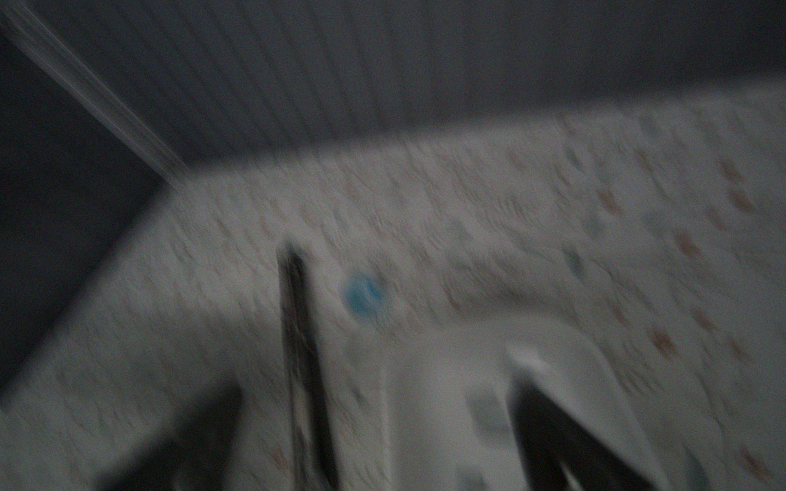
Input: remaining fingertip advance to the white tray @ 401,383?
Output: 9.9 cm
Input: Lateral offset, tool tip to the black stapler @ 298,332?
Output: left by 9.3 cm
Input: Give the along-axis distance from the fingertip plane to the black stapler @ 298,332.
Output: 18.7 cm
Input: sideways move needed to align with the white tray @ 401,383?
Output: right by 2.2 cm
